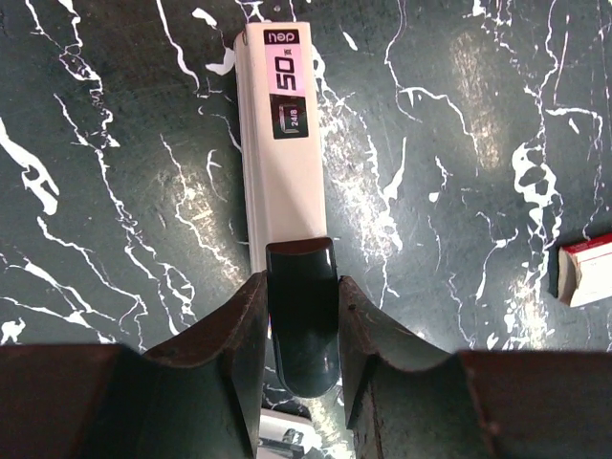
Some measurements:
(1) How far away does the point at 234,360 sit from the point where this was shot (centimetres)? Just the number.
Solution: 6.8
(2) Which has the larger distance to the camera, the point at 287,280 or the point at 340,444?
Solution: point at 340,444
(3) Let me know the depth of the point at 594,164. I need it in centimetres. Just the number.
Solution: 22.4
